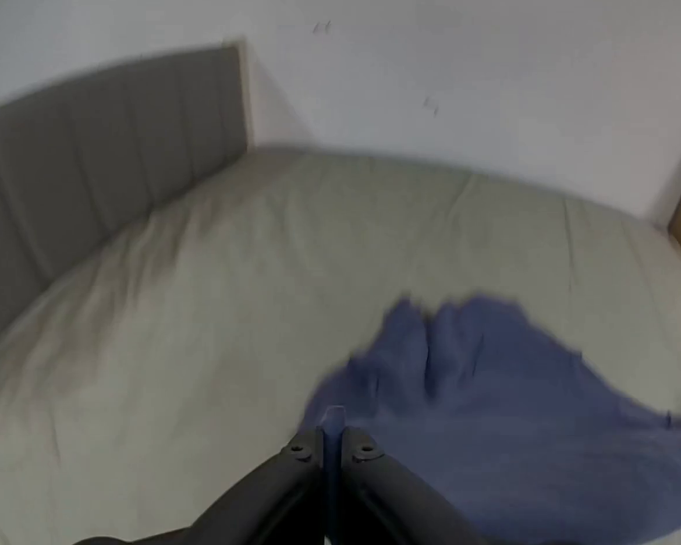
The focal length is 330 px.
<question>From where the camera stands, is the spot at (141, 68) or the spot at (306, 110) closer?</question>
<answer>spot at (141, 68)</answer>
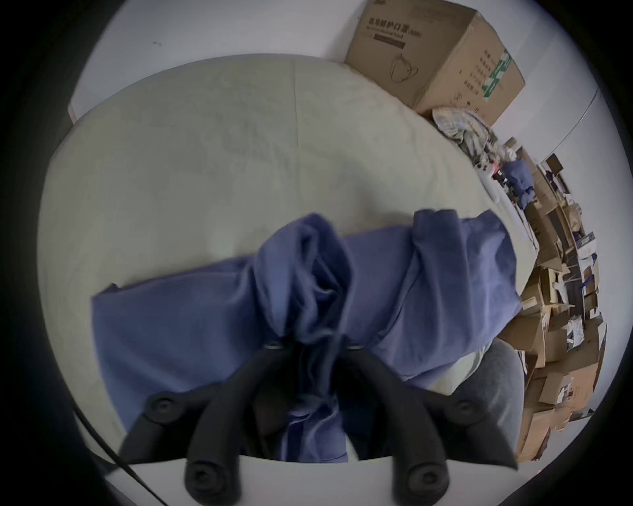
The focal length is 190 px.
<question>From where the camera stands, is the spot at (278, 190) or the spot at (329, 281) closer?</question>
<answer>spot at (329, 281)</answer>
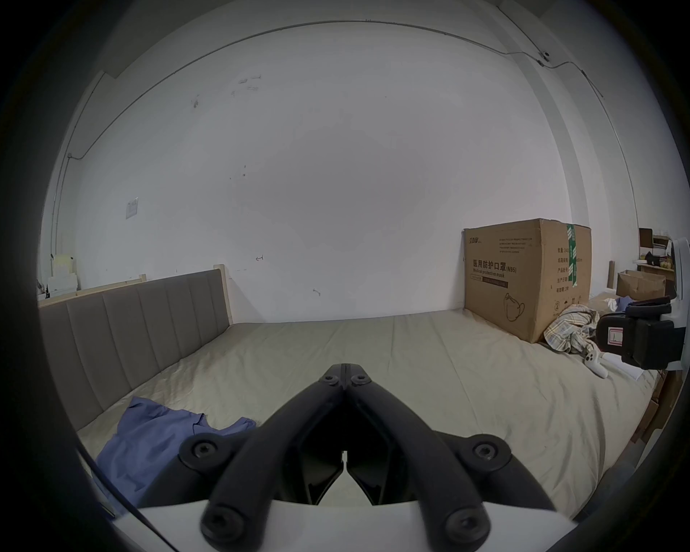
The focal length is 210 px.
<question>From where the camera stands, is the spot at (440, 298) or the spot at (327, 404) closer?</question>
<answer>spot at (327, 404)</answer>
